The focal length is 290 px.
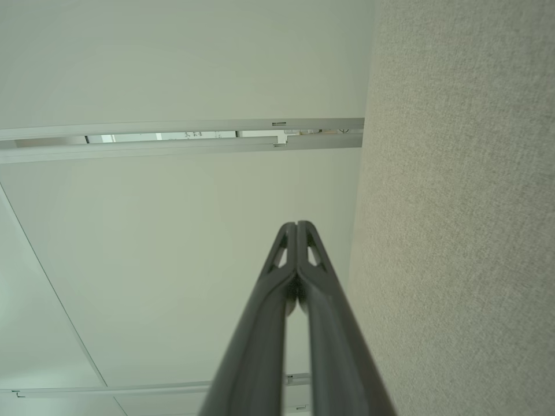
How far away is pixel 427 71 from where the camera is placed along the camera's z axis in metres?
0.23

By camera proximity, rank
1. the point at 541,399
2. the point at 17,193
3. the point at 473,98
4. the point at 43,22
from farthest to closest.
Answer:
1. the point at 17,193
2. the point at 43,22
3. the point at 473,98
4. the point at 541,399

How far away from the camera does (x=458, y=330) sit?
19.7 centimetres

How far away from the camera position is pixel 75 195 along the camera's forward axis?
0.78 meters

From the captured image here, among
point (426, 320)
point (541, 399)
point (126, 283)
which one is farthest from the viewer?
point (126, 283)

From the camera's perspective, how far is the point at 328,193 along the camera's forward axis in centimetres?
82.2

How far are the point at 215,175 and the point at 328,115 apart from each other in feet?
1.12

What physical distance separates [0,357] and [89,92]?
1.08 m

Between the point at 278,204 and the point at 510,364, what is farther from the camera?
the point at 278,204

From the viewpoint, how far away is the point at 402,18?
27.4cm

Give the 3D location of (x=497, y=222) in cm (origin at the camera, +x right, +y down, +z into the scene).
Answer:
(13.0, 0.9, 16.1)

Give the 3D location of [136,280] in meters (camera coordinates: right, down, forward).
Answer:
(-0.451, 0.232, 0.922)

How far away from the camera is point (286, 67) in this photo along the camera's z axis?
678 millimetres

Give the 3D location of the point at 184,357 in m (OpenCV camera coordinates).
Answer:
(-0.353, 0.571, 1.092)

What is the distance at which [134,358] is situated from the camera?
107.4 centimetres

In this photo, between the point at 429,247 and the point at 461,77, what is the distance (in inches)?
5.13

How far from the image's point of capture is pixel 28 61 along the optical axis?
0.66 metres

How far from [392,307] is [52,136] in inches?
33.02

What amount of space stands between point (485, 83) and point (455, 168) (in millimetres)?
57

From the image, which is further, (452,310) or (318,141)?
(318,141)

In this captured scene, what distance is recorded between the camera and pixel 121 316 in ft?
3.23

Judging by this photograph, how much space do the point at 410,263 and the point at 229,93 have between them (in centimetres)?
60.5
